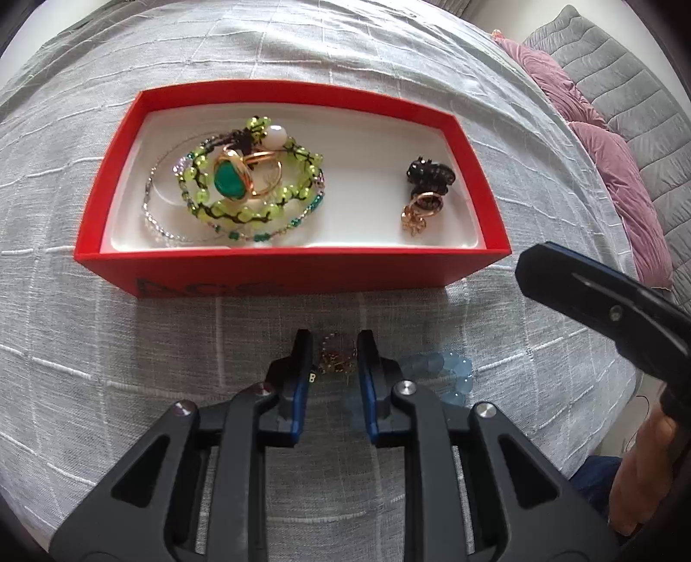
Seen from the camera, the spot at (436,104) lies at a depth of 9.1 inches.
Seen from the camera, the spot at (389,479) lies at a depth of 4.3 inches.
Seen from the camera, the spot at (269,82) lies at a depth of 4.1 inches.
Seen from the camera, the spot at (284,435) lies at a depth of 2.6 inches.
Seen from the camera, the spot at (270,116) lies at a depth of 4.4 inches.
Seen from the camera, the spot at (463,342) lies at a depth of 5.9 inches.
